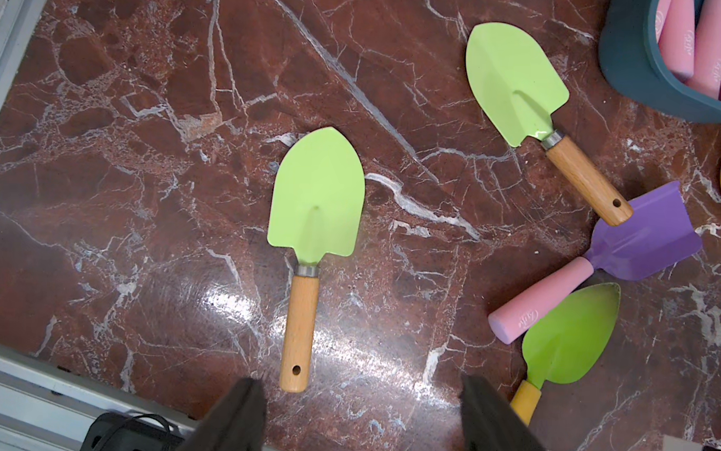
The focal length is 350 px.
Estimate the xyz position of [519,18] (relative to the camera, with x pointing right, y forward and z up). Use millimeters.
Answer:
(136, 292, 167)

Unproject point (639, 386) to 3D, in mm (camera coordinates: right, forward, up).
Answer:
(271, 356, -144)

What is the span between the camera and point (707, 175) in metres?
0.333

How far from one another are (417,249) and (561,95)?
0.176m

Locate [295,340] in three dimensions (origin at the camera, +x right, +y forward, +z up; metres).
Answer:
(-0.049, 0.278, -0.081)

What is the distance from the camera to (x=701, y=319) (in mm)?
354

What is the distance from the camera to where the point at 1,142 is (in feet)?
0.859

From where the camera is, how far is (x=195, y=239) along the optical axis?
288mm

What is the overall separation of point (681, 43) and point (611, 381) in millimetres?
287

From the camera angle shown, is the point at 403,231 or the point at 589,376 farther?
the point at 589,376

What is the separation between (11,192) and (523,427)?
1.181ft

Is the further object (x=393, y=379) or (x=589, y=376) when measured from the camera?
(x=589, y=376)

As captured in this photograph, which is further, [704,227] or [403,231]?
[704,227]

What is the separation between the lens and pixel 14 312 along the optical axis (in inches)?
11.02

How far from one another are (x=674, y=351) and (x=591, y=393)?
0.305ft

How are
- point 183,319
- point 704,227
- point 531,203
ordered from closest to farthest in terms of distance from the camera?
point 183,319 < point 531,203 < point 704,227

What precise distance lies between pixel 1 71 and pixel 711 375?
674mm

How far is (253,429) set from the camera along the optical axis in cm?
9.2

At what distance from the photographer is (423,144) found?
0.298 m

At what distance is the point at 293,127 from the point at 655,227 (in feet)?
1.091

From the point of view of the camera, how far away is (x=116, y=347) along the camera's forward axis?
0.960 feet

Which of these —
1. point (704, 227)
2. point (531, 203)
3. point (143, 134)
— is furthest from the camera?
point (704, 227)

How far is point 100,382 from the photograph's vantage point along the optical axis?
296mm
